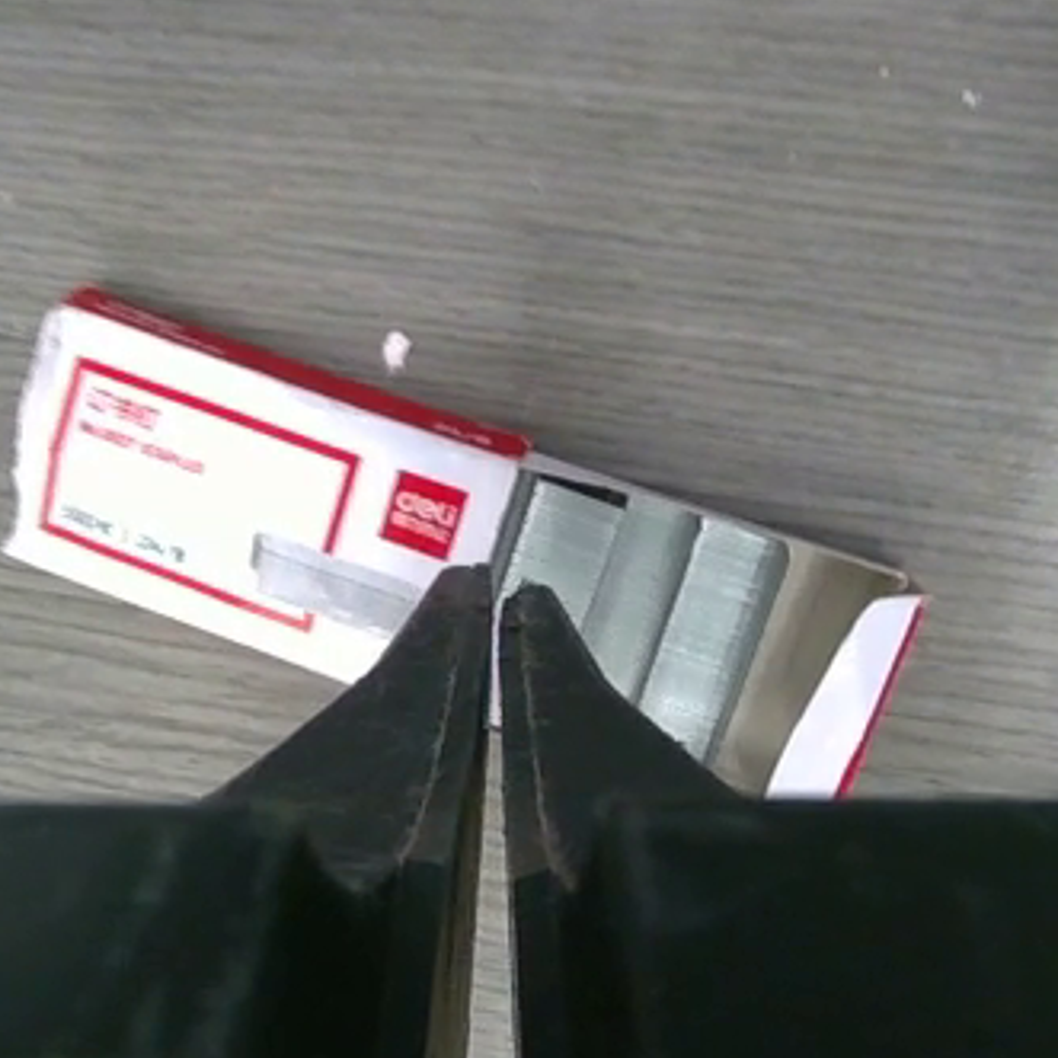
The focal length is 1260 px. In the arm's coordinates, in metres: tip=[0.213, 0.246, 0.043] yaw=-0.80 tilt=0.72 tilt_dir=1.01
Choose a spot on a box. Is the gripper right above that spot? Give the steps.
Box: pixel (270, 500)
Going straight down, the gripper lands at: (521, 570)
Error right in the image ~ -0.034 m
Error up in the image ~ 0.009 m
Image right, in the arm's axes = (cos(yaw), sin(yaw)) = (cos(-0.80), sin(-0.80)) = (0.697, -0.717)
Image up, in the arm's axes = (-sin(yaw), cos(yaw)) = (0.717, 0.697)
Move = error right * image right + error up * image up = -0.034 * (0.697, -0.717) + 0.009 * (0.717, 0.697) = (-0.017, 0.031) m
Goal = tip + move = (0.213, 0.246) + (-0.017, 0.031) = (0.196, 0.277) m
Length of the move = sqrt((-0.017)**2 + 0.031**2) = 0.035 m
Lined up (within 0.02 m)? 0.035 >= 0.02, so no
